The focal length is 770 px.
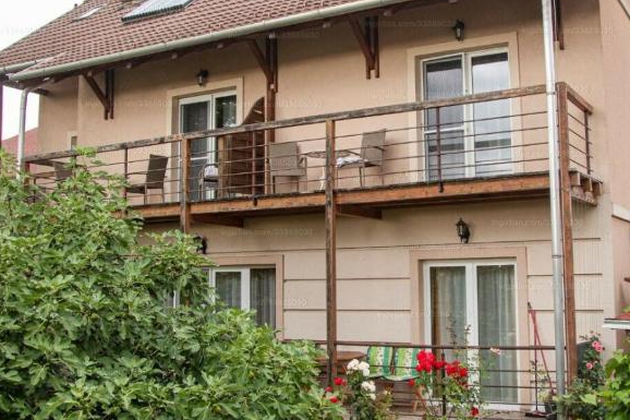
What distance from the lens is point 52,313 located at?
13.3 ft

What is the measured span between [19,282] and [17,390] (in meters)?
0.59

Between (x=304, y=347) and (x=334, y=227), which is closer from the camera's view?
(x=304, y=347)

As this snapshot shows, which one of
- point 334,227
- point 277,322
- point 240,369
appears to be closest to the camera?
point 240,369

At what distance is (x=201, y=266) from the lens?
525 centimetres

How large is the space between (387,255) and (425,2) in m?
2.98

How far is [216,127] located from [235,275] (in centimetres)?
218

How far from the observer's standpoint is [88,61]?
10.7 meters

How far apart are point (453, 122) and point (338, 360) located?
2987 mm

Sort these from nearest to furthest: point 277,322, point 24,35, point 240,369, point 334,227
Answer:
1. point 240,369
2. point 334,227
3. point 277,322
4. point 24,35

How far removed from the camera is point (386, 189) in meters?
8.16

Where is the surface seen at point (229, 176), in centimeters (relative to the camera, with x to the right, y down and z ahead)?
(-108, -43, 985)

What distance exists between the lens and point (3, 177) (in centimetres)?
538

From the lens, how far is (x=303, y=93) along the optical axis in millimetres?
10070

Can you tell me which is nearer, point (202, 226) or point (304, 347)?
point (304, 347)

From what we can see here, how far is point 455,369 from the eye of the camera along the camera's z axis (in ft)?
22.4

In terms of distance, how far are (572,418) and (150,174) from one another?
6.53 metres

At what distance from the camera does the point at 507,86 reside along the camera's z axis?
28.6 ft

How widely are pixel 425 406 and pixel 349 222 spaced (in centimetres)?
296

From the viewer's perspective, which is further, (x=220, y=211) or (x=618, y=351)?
(x=220, y=211)

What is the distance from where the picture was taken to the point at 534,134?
846 cm

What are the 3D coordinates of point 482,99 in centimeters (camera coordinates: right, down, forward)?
(167, -110, 755)

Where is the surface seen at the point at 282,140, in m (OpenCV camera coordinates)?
(-0.42, -0.92, 10.06)
